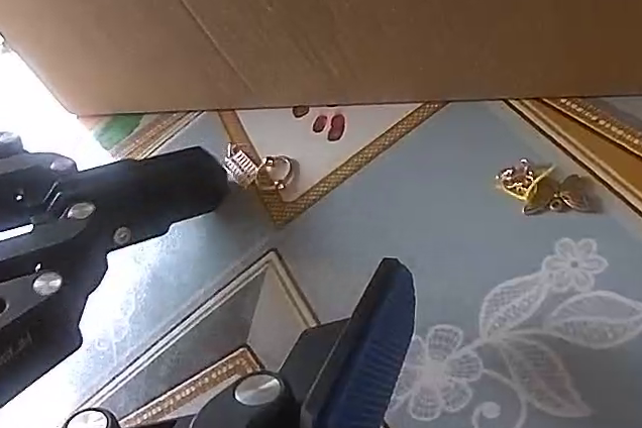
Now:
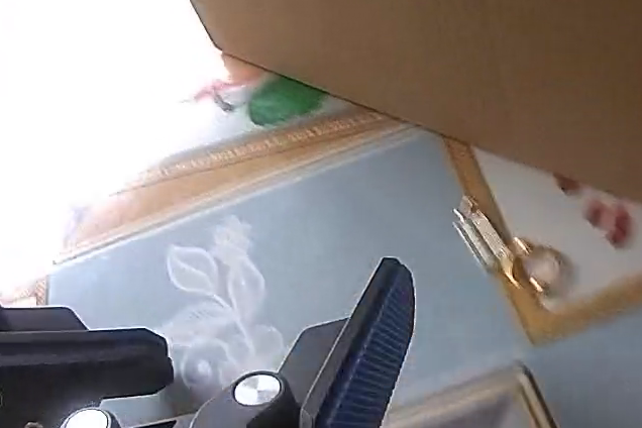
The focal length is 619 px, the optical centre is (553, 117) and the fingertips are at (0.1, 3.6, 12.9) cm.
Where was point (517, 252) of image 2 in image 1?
[264, 168]
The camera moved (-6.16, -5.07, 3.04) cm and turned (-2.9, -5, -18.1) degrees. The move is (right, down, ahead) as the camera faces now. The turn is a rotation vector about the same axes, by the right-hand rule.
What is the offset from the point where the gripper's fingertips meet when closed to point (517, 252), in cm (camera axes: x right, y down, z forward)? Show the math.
In image 1: (264, 168)
Lens distortion: large, but it has little effect on this depth
With the camera's turn undone = (264, 168) rotated by (2.9, 5, 18.1) degrees = (330, 55)
Shift in y = 55 − 252 = -197 px
Pixels from centre = 55 − 117 = -62 px
Depth = (focal length × move down − pixels from centre × move ahead) / shift = (619 × (-5.07) − (-62) × 3.04) / (-197) = (-3138.33 − (-188.48)) / (-197) = -2949.85 / (-197) = 15.0 cm
Right of the camera = (x − centre x) × depth / focal length = (517 − 553) × 15.0 / 619 = -0.9 cm
Down from the camera = (y − centre y) × depth / focal length = (252 − 117) × 15.0 / 619 = 3.3 cm
From the fingertips = (right, down, depth) − fingertips = (-0.9, 3.3, 15.0) − (0.1, 3.6, 12.9) = (-1.0, -0.3, 2.1) cm
Is that point where the fingertips would close? no
